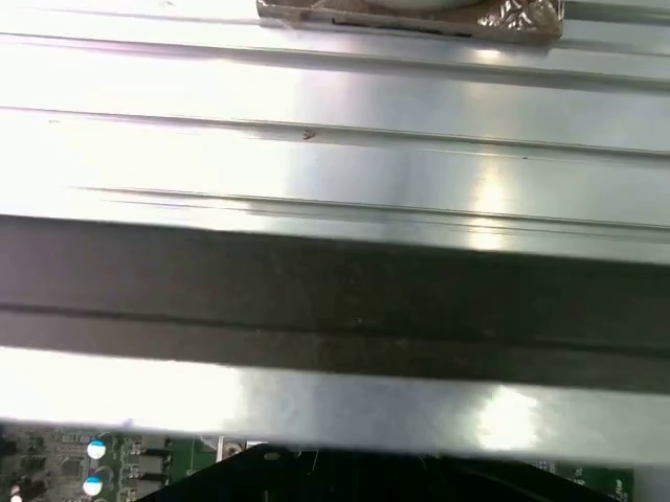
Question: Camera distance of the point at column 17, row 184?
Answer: Looks like 21.7 centimeters.

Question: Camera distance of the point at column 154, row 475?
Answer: Looks like 17.7 centimeters.

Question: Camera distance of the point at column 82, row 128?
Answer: Looks like 21.8 centimeters.

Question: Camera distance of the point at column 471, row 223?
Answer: Looks like 22.0 centimeters.

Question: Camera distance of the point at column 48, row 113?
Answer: Looks like 21.8 centimeters.

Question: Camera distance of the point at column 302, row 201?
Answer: Looks like 21.9 centimeters.

